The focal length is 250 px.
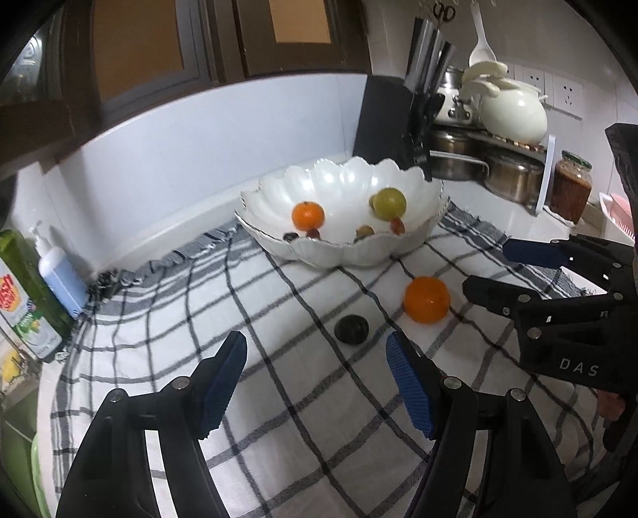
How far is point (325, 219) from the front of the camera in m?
0.37

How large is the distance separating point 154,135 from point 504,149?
2.078 ft

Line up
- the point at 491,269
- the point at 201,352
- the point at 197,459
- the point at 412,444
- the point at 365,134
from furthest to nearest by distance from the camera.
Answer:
the point at 365,134 → the point at 491,269 → the point at 201,352 → the point at 412,444 → the point at 197,459

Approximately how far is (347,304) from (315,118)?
39.3 cm

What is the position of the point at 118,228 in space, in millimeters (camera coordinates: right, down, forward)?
(-337, -72, 312)

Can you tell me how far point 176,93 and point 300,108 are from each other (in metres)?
0.27

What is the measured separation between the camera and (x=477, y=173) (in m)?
0.46

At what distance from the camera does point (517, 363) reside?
154 mm

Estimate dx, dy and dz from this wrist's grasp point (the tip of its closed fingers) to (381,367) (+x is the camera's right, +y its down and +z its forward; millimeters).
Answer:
(54, 45, 55)

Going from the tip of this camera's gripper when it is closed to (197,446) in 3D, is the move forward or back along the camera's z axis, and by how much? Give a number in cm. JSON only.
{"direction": "back", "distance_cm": 8.2}

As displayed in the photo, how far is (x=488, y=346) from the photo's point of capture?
0.18m

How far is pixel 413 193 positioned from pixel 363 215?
88 mm

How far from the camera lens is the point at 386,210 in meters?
0.33

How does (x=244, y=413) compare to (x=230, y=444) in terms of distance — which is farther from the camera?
(x=244, y=413)

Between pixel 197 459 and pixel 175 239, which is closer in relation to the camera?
pixel 197 459

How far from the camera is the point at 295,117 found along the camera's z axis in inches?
16.14

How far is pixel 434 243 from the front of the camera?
11.95 inches

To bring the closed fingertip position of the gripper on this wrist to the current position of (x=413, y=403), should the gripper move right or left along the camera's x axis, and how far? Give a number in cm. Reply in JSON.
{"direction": "right", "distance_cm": 3.6}

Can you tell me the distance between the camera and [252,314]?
0.826 ft

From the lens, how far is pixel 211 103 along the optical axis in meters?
0.31

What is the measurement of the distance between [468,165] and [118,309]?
732 mm

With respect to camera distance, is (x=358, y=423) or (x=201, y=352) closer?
(x=358, y=423)

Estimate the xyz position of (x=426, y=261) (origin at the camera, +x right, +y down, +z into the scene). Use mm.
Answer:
(135, -11, 278)

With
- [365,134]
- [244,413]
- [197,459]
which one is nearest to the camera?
[197,459]

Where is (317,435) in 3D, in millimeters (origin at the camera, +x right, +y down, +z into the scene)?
(1, 120, 149)

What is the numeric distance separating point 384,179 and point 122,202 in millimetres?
450

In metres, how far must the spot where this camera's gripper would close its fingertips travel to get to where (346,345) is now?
0.09
